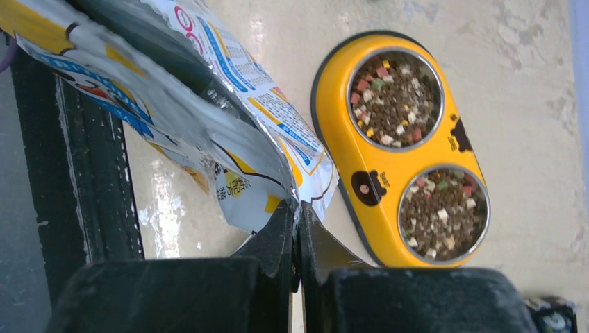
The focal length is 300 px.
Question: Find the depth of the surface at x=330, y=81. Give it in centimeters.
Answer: 40 cm from the camera.

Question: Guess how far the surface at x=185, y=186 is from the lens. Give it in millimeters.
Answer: Maybe 399 mm.

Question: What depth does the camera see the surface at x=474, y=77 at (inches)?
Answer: Estimated at 18 in.

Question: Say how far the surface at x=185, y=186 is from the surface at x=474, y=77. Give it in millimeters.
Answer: ~458 mm

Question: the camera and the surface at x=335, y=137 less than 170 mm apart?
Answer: Nope

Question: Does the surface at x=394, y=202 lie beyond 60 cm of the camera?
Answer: Nope

